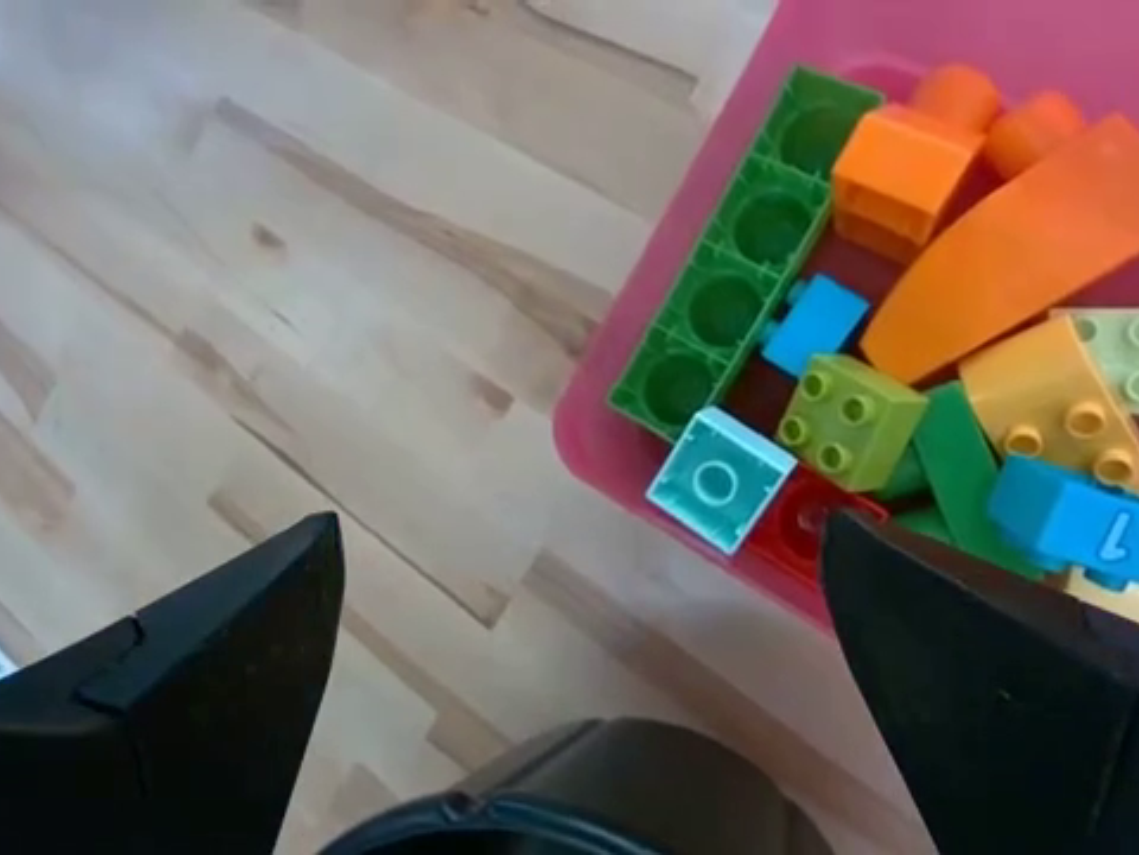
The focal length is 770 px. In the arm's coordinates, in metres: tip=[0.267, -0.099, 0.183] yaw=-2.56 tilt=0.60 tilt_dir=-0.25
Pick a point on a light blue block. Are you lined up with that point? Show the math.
Light blue block: at (724, 471)
Where the gripper would land if lowered straight down: (746, 516)
Error right in the image ≈ -0.006 m
Error up in the image ≈ 0.013 m
Image right, in the arm's axes = (cos(yaw), sin(yaw)) = (cos(-2.56), sin(-2.56)) = (-0.836, -0.549)
Image up, in the arm's axes = (-sin(yaw), cos(yaw)) = (0.549, -0.836)
Move = error right × image right + error up × image up = -0.006 × (-0.836, -0.549) + 0.013 × (0.549, -0.836) = (0.012, -0.008) m
Target = tip + move = (0.267, -0.099) + (0.012, -0.008) = (0.279, -0.107) m
Distance to move = √(0.012² + (-0.008)²) = 0.014 m
Lined up (within 0.02 m)? 0.014 < 0.02, so yes
